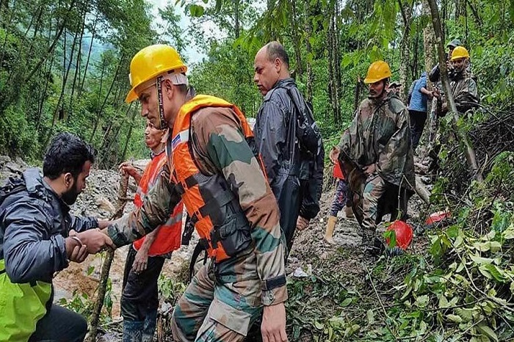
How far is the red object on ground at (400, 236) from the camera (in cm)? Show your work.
Opposite edges: (392, 222), (407, 248)
True size ≈ 28.9 cm
Apparent size = sqrt((407 - 392)^2 + (248 - 222)^2) = 30 px
Focal length ≈ 440 px
Depth = focal length * true size / apparent size = 440 * 28.9 / 30 = 423.9 cm
